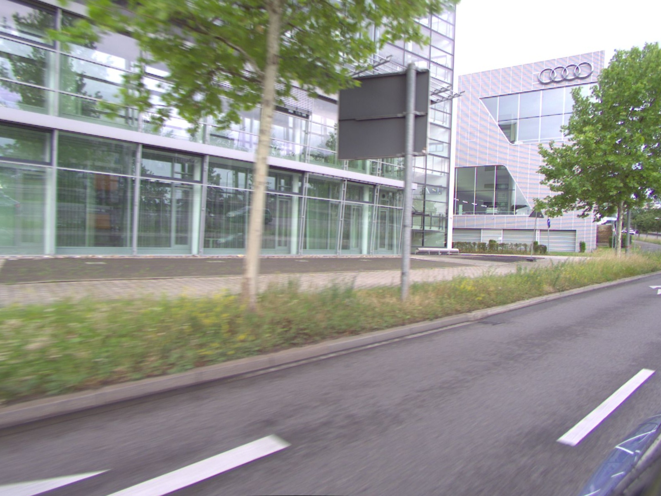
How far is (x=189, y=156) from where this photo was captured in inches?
646

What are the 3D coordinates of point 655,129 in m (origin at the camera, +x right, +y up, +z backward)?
(15.00, 5.31, -20.19)

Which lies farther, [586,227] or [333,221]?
[586,227]

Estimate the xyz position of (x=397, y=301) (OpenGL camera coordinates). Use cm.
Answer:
(117, -93, -743)

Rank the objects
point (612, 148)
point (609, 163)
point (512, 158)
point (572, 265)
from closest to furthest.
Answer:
point (572, 265)
point (612, 148)
point (609, 163)
point (512, 158)

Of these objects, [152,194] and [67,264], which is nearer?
[67,264]

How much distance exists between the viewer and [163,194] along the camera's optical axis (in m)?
47.5

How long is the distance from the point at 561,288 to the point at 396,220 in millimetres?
13862

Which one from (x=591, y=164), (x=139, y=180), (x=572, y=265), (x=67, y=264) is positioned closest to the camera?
(x=67, y=264)

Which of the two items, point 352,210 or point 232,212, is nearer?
point 352,210

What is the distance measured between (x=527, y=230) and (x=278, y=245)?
43554 millimetres

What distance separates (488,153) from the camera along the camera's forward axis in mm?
57061

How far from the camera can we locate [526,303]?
10.6 meters

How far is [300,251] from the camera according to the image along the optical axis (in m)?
20.0

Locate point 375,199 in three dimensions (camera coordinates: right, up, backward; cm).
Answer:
(248, 263, -2314)

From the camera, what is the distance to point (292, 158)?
63.9 ft

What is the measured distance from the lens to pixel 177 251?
53.4 ft

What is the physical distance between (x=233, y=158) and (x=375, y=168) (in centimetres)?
923

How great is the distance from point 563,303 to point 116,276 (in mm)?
10979

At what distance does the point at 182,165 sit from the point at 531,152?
4989cm

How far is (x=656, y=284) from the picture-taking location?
52.1ft

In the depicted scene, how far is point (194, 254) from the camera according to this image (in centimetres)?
1595

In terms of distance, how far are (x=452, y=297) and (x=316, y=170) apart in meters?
11.9
